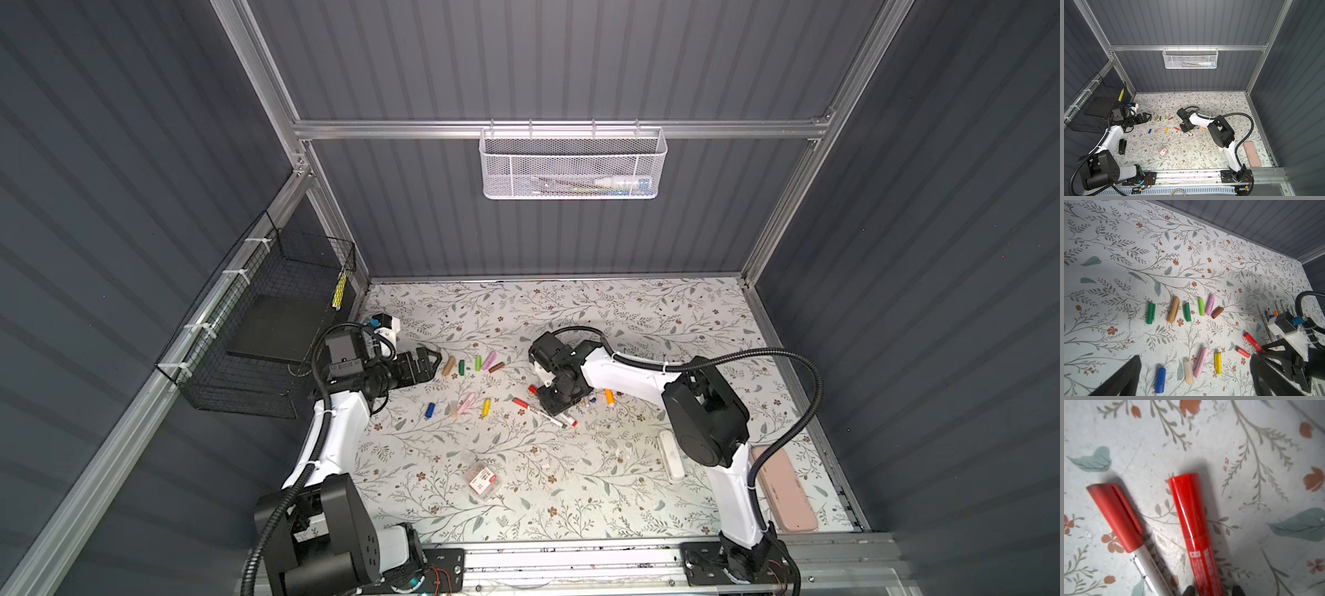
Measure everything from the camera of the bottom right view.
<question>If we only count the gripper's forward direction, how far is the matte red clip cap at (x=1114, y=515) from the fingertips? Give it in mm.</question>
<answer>9 mm</answer>
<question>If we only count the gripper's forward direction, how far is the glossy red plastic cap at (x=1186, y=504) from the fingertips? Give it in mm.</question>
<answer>5 mm</answer>
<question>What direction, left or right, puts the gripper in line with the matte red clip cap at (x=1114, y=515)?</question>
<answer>Left</answer>
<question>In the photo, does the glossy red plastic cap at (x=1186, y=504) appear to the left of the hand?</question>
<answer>Yes</answer>
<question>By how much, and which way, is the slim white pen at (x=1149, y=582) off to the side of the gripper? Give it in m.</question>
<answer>Left 0.039 m</answer>
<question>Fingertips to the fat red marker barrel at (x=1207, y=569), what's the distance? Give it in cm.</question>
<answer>2.6 cm</answer>
